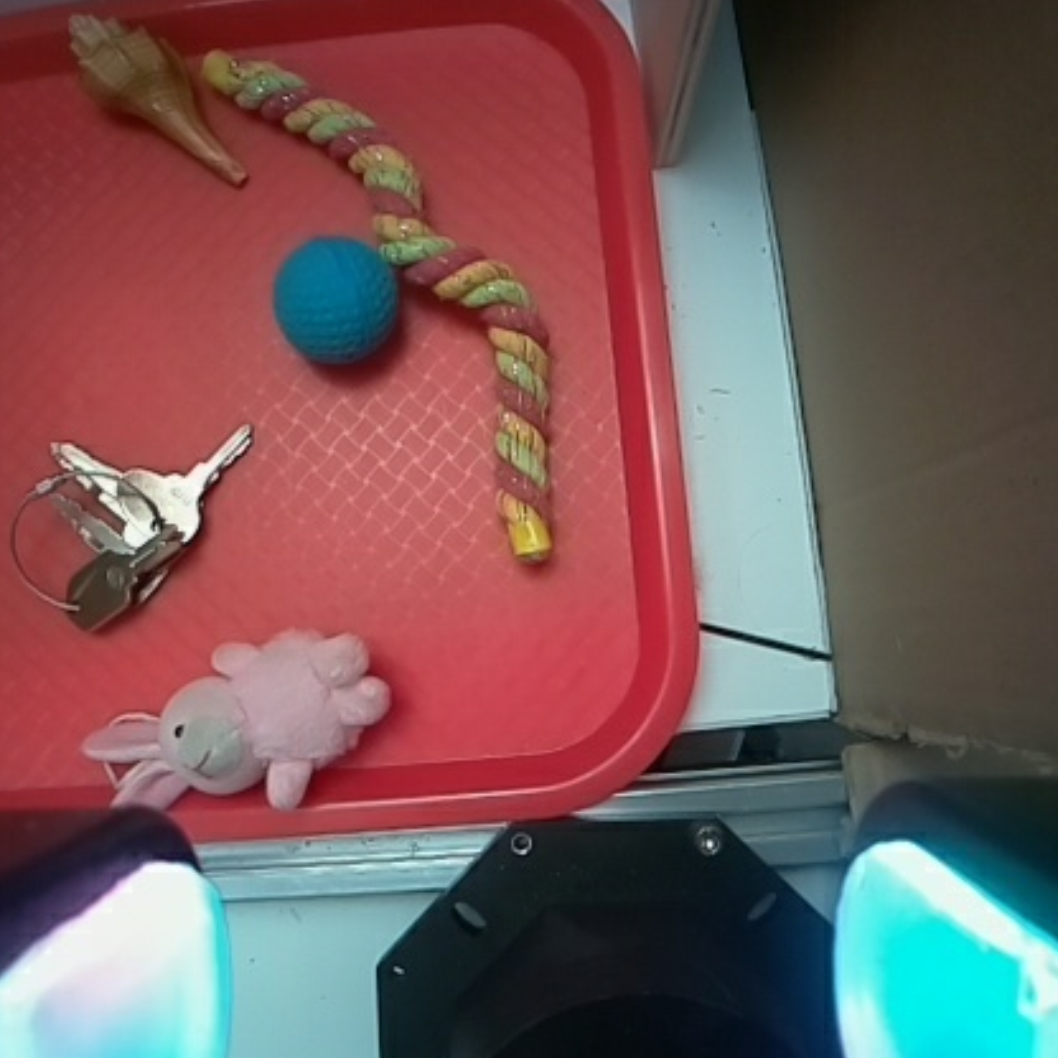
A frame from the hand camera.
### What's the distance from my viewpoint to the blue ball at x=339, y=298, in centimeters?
26.5 cm from the camera.

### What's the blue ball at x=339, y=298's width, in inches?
About 1.6 in.

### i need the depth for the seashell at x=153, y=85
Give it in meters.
0.291 m.

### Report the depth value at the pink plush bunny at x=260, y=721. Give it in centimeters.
26.7 cm, roughly.

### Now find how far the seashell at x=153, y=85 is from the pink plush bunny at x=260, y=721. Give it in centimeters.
~22.9 cm

